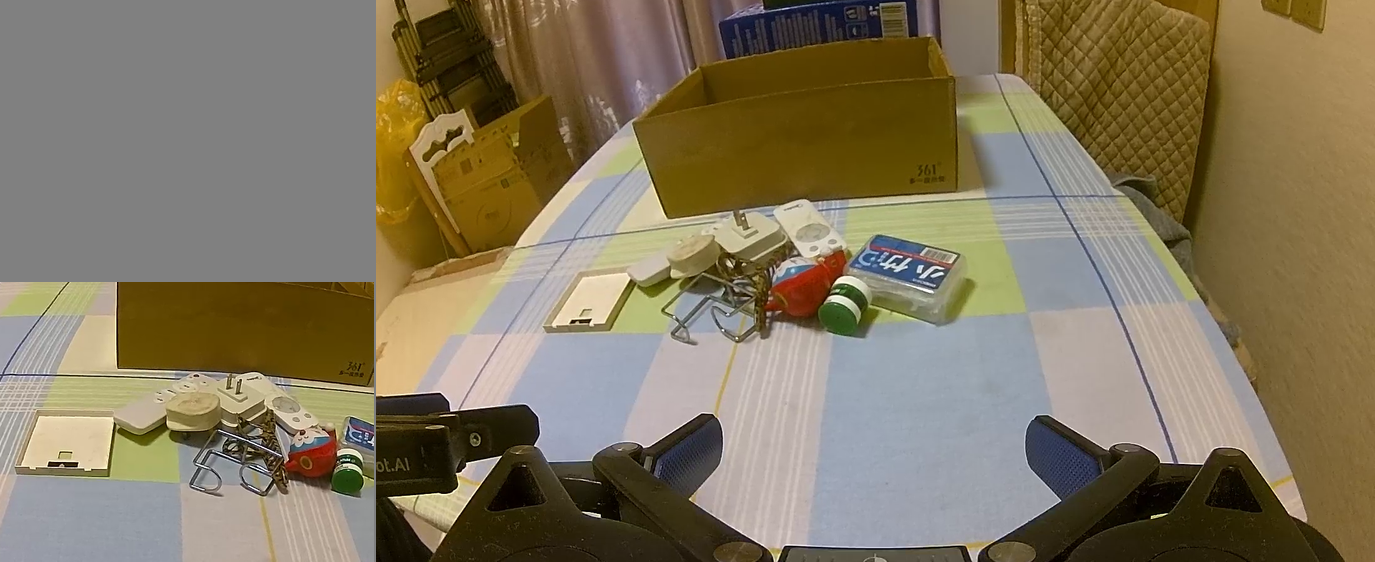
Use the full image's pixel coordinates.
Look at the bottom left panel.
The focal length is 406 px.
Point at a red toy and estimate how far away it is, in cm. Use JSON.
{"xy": [311, 454], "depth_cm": 35.2}
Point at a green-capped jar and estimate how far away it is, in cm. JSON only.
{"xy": [347, 472], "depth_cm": 35.7}
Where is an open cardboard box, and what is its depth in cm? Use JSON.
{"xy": [249, 324], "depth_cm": 44.4}
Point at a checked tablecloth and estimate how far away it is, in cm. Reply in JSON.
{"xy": [92, 545], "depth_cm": 29.9}
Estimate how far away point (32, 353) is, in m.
0.487
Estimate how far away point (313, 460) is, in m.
0.354
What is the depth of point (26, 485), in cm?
33.0
